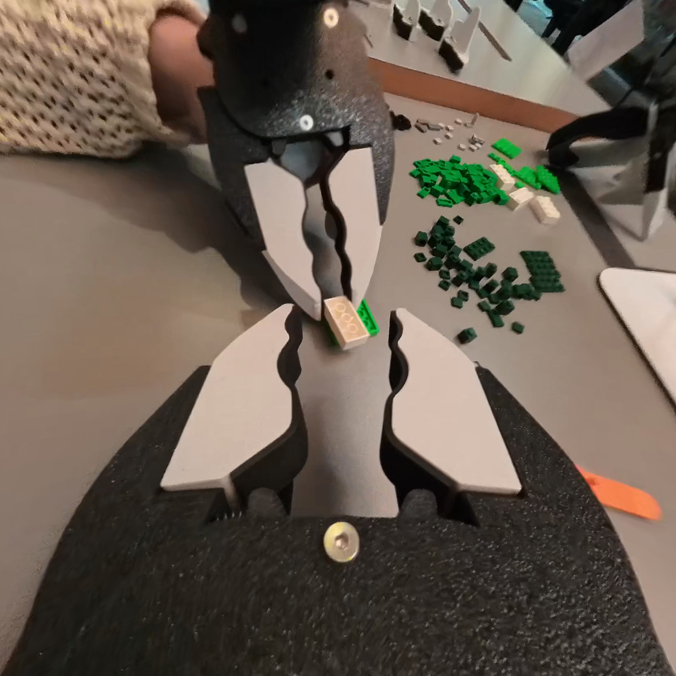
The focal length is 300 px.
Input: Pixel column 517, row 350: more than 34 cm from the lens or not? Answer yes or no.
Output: no
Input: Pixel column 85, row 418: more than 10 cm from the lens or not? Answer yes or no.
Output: yes
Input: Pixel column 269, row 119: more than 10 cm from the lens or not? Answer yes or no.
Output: yes
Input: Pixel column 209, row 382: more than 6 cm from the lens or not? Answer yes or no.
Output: yes
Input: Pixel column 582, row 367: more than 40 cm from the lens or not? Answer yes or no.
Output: no
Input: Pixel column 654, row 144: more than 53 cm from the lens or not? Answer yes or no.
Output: no
